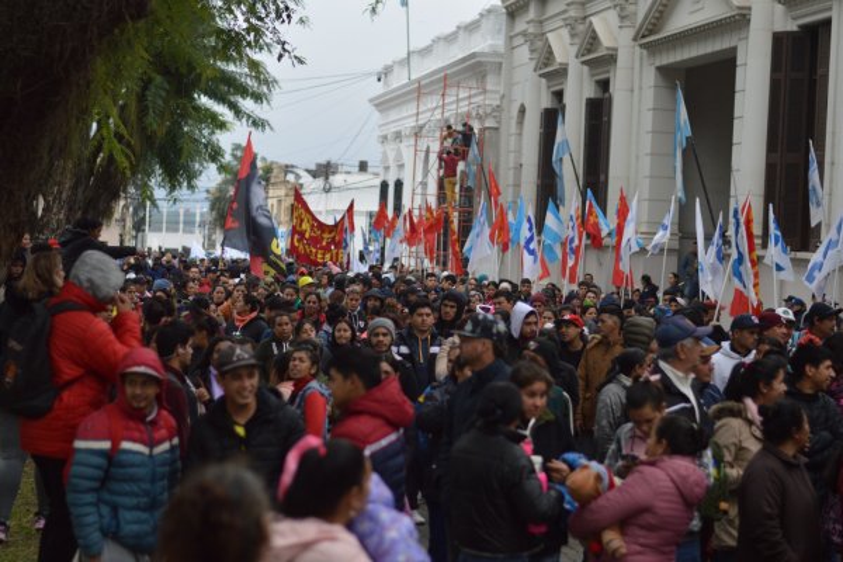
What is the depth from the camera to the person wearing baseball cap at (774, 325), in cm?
1101.6
